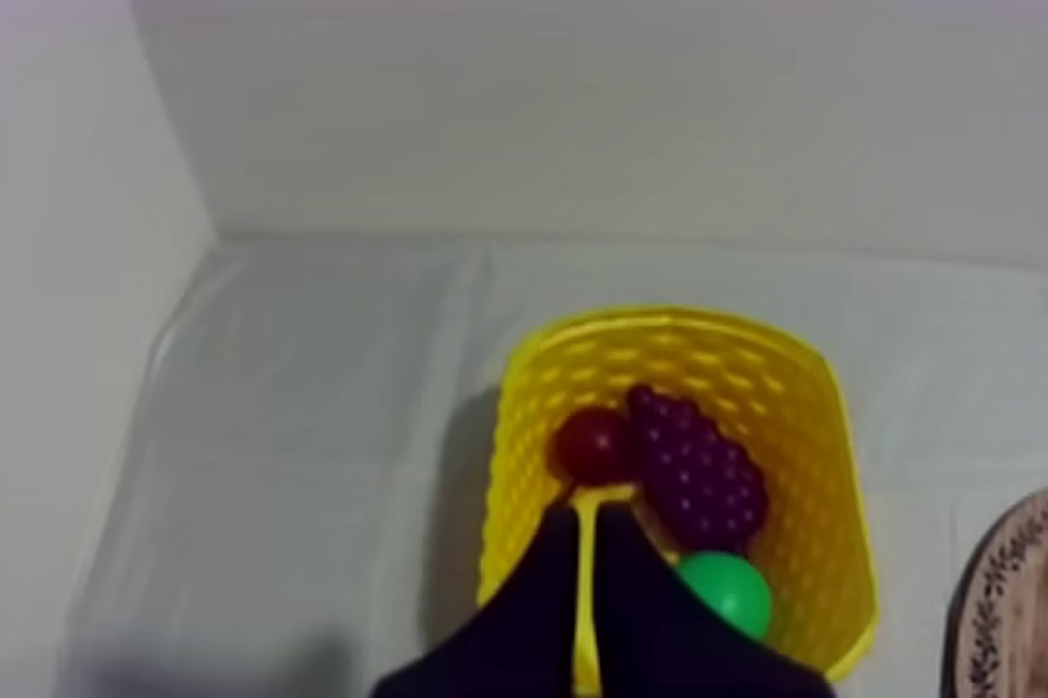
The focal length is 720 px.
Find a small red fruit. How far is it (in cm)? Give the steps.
Pixel: (591, 444)
Endpoints: (549, 446), (628, 446)
Apparent size = 628 - 549 = 79 px
True size ~ 5.2 cm
Depth = focal length * true size / apparent size = 720 * 5.2 / 79 = 47.4 cm
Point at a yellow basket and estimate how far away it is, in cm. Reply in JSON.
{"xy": [811, 400], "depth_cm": 41.0}
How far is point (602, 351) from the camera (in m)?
0.46
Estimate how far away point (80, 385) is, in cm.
45.5
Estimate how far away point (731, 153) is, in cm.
57.1
